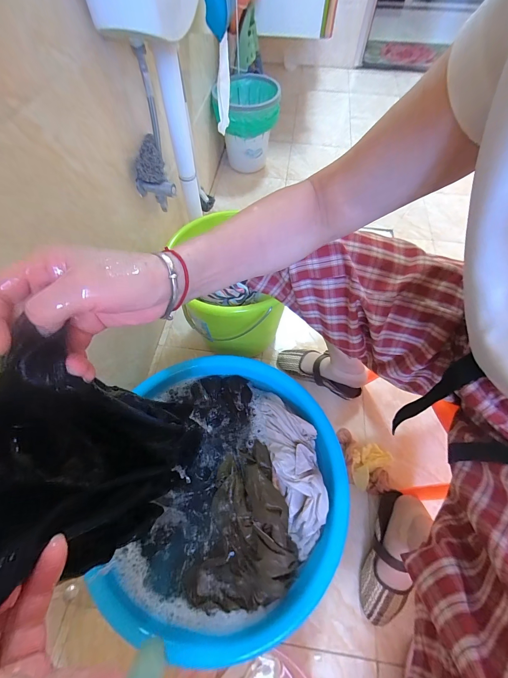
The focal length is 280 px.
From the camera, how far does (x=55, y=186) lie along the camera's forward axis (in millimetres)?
411

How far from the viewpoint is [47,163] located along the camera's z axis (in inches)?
15.52

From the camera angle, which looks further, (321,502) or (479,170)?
(321,502)

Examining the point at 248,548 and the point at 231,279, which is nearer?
the point at 231,279

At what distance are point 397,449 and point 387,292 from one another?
479 mm

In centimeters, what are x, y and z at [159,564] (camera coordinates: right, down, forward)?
(-16.7, 39.8, 48.9)

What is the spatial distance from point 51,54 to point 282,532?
785 mm

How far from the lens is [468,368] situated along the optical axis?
15.27 inches

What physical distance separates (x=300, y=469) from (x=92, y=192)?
0.632 metres

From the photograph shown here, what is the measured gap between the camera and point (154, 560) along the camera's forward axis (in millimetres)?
492

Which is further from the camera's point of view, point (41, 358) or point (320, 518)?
point (320, 518)

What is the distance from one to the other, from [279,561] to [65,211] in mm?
651

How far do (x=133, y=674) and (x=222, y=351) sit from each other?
0.736 m

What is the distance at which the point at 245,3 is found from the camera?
0.946m

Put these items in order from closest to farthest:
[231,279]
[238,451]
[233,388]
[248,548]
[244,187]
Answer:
[231,279] → [248,548] → [238,451] → [233,388] → [244,187]

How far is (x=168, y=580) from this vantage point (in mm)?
480

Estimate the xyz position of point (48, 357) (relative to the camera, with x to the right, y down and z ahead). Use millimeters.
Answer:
(-141, 13, 189)

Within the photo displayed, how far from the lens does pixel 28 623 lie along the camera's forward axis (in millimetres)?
139

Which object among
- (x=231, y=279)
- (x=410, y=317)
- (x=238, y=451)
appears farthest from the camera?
(x=238, y=451)

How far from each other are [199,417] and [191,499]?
156mm

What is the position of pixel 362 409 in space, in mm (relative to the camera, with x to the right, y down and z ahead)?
(295, 192, 757)

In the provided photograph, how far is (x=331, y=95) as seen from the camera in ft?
5.309

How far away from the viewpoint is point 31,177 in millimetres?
373
